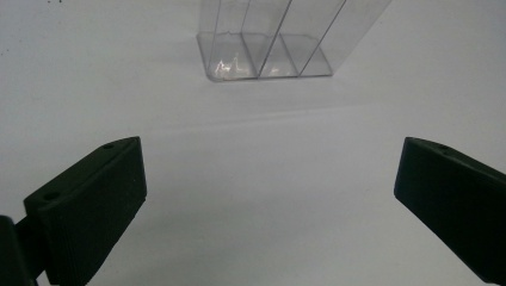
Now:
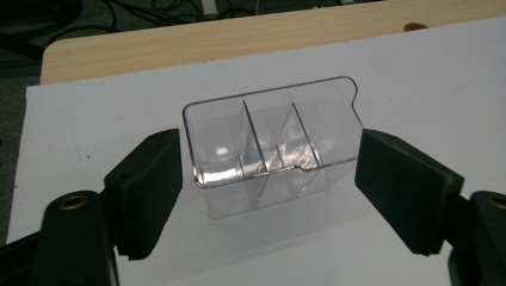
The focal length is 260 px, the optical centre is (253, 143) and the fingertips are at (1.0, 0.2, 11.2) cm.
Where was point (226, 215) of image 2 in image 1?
[226, 78]
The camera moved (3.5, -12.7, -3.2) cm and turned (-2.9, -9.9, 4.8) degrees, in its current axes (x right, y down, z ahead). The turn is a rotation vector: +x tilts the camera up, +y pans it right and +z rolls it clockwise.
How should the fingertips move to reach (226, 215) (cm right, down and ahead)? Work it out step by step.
Match in image 1: (226, 78)
Lens distortion: small
With the camera's turn undone = (226, 78) rotated by (2.9, 9.9, -4.8) degrees = (265, 65)
Parallax in y = 65 - 215 = -150 px
Pixels from centre = 65 - 143 = -78 px
Depth = (focal length * move down - pixels from centre * move ahead) / parallax = (260 * (-12.7) - (-78) * (-3.2)) / (-150) = (-3302 - 249.6) / (-150) = -3551.6 / (-150) = 23.7 cm
Right of the camera = (x - centre x) * depth / focal length = (226 - 253) * 23.7 / 260 = -2.5 cm
Down from the camera = (y - centre y) * depth / focal length = (215 - 143) * 23.7 / 260 = 6.6 cm
Offset = (right, down, depth) - fingertips = (-2.5, 6.6, 23.7) - (1.0, 0.2, 11.2) = (-3.5, 6.4, 12.5) cm
Between the fingers? no
